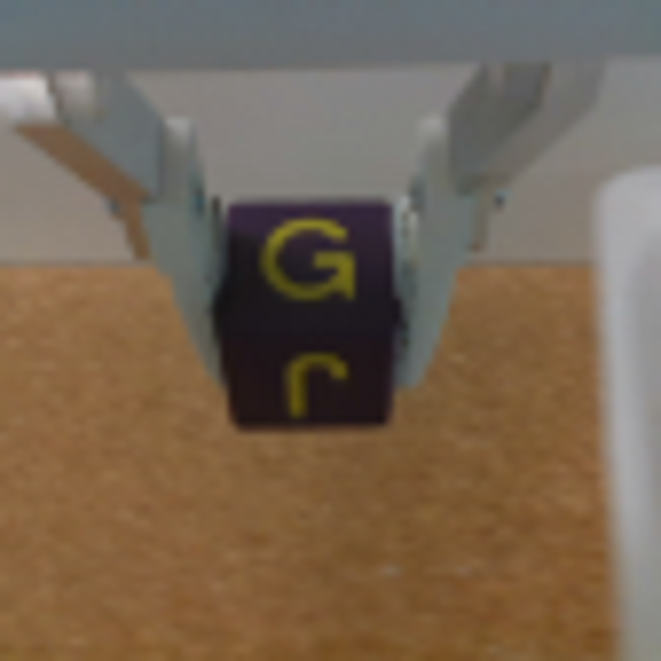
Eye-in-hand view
From where this photo was taken, how far away is the spot at (554,263), in centimeters? 44.9
From where this photo was taken, how far away is the spot at (232,121), in centimeters? 48.7
From where this photo was taken, how far away is the spot at (51,531), in centimeters? 38.0
From where this photo was taken, how far away is the spot at (436,365), in centimeters? 41.4
From where this photo was taken, how far away is the spot at (90,499), in centimeters? 38.9
From where this photo was taken, how far away is the spot at (43,499), in centimeters? 39.3
